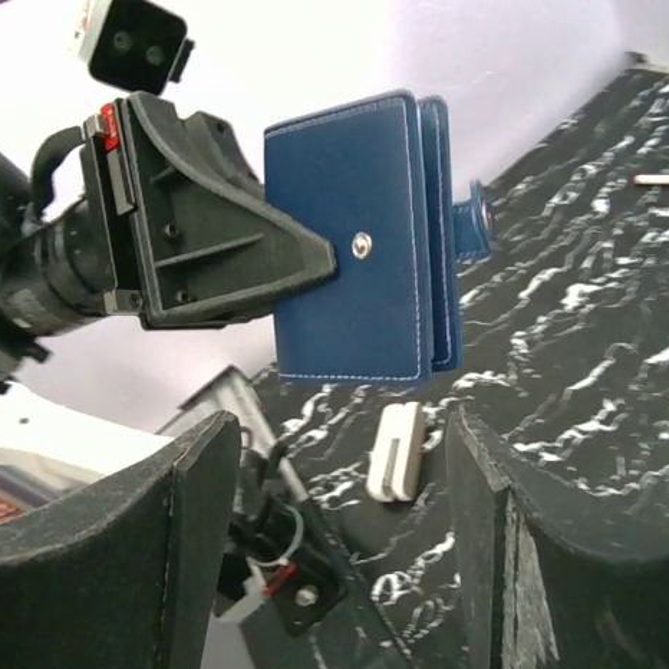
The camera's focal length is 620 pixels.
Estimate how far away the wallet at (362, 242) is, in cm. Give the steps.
Actual size ≈ 10.2 cm
Edge pixels: (353, 104), (372, 381)
Apparent size = √((372 - 353)² + (381 - 104)²) = 278 px
Distance from the camera = focal length · actual size / apparent size = 620 · 10.2 / 278 = 22.7 cm
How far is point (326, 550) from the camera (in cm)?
61.3
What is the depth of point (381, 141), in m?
0.222
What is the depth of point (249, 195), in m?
0.249
